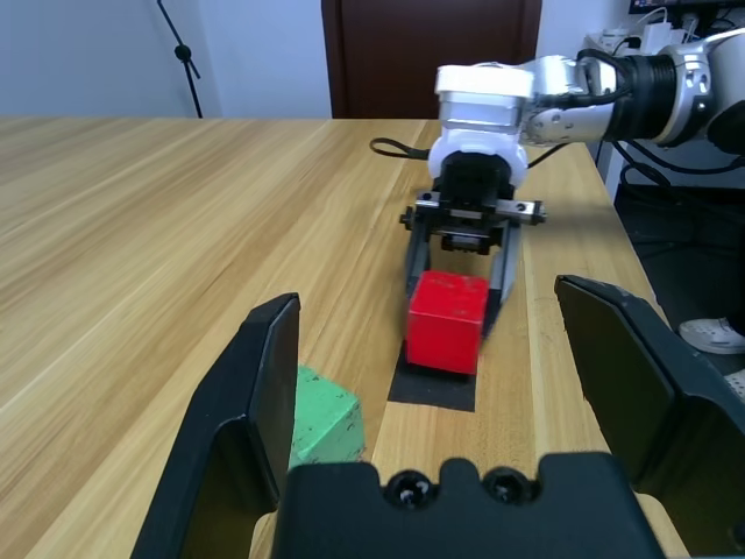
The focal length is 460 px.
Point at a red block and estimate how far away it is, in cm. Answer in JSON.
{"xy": [448, 302], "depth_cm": 25.6}
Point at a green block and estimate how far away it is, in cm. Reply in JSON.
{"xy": [330, 433], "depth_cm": 19.8}
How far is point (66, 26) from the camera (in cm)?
125.8
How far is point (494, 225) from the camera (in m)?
0.30
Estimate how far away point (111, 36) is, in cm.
140.1
